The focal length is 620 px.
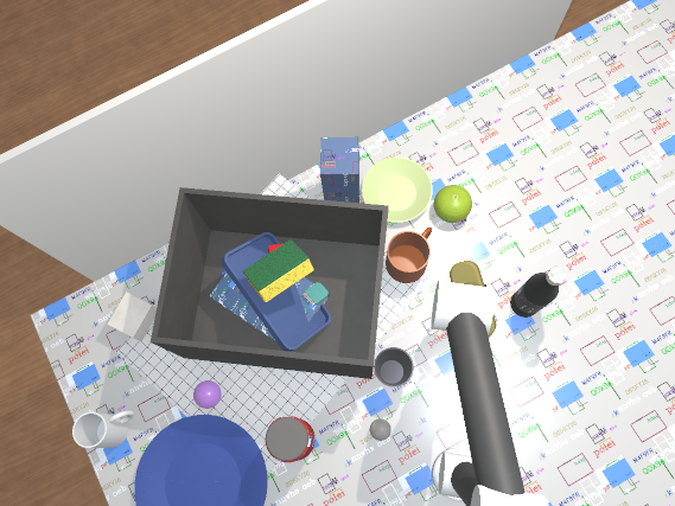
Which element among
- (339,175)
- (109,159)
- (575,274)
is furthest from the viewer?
(109,159)

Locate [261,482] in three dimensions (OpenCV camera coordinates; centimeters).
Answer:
(-15.0, 45.6, 121.7)

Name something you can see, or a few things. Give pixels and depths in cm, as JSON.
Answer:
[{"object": "mug", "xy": [94, 429], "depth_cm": 125.6}, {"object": "plug", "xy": [316, 293], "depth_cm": 129.6}, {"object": "jar", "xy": [290, 439], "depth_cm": 112.0}, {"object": "bottle", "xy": [537, 292], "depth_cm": 116.2}]

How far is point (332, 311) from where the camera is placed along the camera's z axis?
1.33 meters

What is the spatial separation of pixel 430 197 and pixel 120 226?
937 millimetres

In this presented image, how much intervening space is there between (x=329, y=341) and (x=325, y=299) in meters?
0.09

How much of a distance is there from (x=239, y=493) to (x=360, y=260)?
542 mm

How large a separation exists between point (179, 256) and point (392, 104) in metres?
1.06

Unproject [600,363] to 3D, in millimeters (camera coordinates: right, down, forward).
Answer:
(539, 226, 1277)

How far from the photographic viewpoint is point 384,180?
1.41 m

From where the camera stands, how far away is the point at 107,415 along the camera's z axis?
121.0 centimetres

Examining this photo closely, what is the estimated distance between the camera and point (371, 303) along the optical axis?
1.33 meters

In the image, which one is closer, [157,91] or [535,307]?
[535,307]

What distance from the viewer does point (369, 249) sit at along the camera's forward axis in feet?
4.48

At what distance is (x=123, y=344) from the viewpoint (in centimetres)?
132.7

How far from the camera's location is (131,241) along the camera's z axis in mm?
1906

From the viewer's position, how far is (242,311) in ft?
4.27

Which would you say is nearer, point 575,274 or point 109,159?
point 575,274
